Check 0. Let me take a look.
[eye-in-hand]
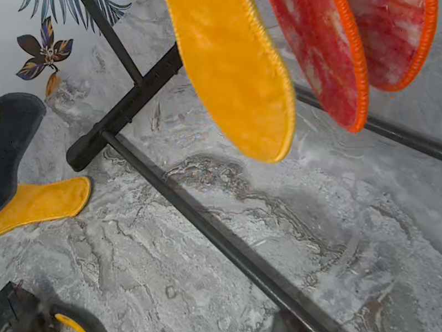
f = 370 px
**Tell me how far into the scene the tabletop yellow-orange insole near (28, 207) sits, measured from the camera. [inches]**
The camera is 20.7 inches from the tabletop yellow-orange insole near (28, 207).

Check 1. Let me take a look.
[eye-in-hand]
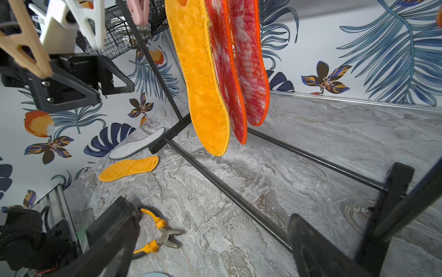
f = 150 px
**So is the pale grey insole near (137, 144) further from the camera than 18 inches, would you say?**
Yep.

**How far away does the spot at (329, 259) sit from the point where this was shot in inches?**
Somewhere near 2.5 inches.

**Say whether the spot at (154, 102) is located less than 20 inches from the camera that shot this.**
Nope.

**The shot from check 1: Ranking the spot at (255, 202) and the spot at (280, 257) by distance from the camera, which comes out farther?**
I'd go with the spot at (255, 202).

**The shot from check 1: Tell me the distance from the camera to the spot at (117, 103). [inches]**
Around 27.4 inches.

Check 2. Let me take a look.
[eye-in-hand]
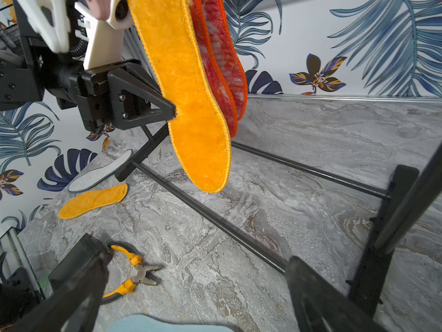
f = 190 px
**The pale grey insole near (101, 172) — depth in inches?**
Depth: 22.9 inches.

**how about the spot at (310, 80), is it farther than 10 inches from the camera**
Yep.

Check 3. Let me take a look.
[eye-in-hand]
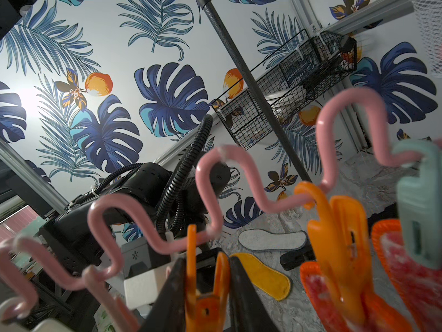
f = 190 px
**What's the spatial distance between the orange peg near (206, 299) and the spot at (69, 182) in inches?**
That's roughly 31.2 inches.

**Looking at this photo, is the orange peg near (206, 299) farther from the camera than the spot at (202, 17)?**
Nope.

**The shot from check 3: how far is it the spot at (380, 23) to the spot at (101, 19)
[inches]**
~28.0 inches

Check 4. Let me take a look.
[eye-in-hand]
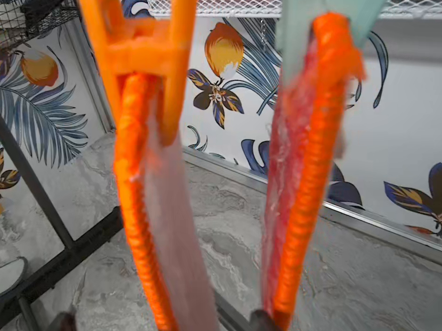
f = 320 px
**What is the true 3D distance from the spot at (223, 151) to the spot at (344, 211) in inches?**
It comes to 9.2 inches.

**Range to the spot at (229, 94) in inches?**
I'd say 21.5 inches.

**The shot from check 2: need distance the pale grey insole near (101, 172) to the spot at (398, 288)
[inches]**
Estimated: 28.2 inches.

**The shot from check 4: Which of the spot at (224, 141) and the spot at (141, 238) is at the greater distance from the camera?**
The spot at (224, 141), by depth.

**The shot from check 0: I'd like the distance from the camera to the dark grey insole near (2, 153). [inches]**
The camera is 16.6 inches from the dark grey insole near (2, 153).

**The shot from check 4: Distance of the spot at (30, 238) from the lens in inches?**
It's 20.7 inches away.

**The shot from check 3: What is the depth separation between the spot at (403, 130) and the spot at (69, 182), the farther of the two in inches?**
3.5 inches more distance.

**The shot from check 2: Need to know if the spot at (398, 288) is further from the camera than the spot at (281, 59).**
Nope.

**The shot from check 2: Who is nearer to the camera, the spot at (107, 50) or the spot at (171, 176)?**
The spot at (107, 50) is in front.

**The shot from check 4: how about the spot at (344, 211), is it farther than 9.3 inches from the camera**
Yep.

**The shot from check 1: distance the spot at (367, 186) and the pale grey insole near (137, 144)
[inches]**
Roughly 27.6 inches.

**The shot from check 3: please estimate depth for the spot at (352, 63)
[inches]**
The camera is 20.1 inches from the spot at (352, 63).

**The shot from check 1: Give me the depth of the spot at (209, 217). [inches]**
Approximately 14.0 inches.

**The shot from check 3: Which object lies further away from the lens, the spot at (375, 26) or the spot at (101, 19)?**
It's the spot at (101, 19).

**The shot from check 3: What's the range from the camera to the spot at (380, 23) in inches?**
Close to 16.7 inches.

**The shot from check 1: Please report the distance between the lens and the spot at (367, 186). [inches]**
I'd estimate 12.0 inches.

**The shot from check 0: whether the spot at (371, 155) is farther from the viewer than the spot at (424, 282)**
Yep.

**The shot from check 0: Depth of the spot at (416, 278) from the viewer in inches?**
It's about 13.3 inches away.

